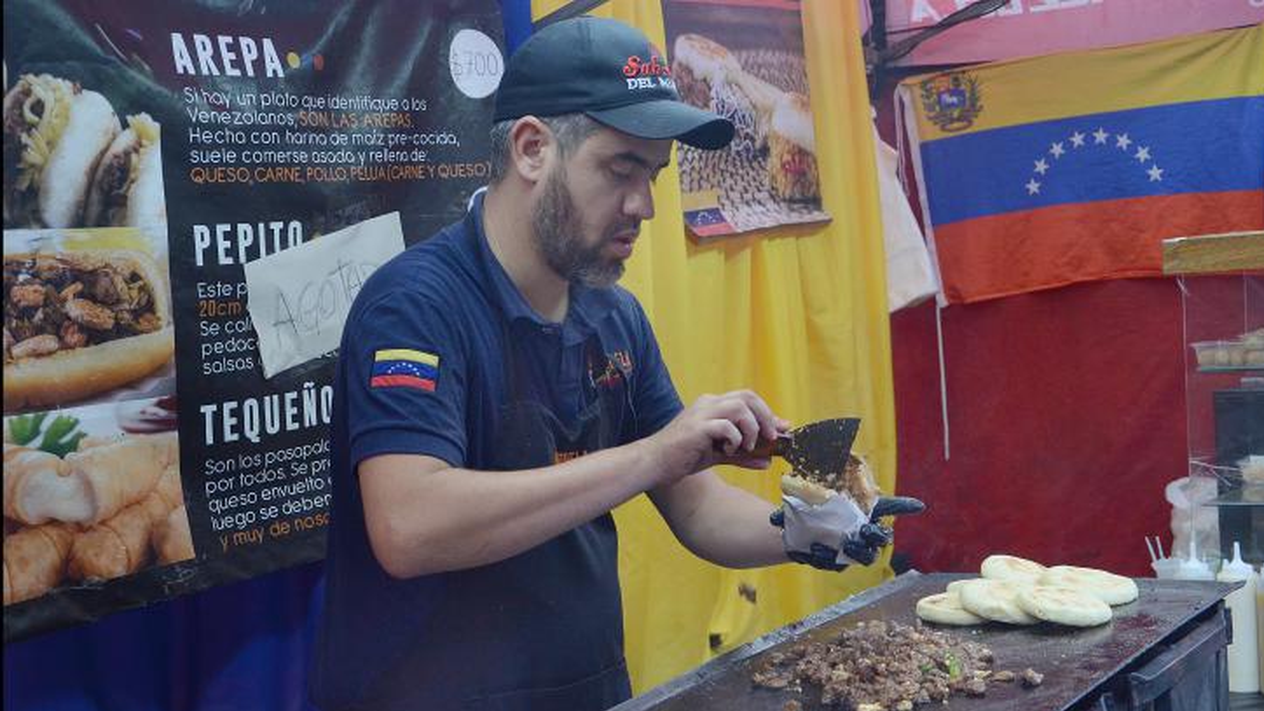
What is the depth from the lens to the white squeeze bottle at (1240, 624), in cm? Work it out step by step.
Edges: (1236, 541), (1239, 693)
Actual size parallel to the image plane ~ 39.8 cm
Size in the image = sqrt((1239 - 1236)**2 + (693 - 541)**2) = 152 px
Focal length ~ 1400 px
Depth = focal length * actual size / size in the image = 1400 * 39.8 / 152 = 366.6 cm
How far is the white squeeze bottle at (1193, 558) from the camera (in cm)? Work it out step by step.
Edges: (1192, 536), (1192, 580)
Actual size parallel to the image plane ~ 12.1 cm
Size in the image = 580 - 536 = 44 px
Depth = focal length * actual size / size in the image = 1400 * 12.1 / 44 = 385.0 cm
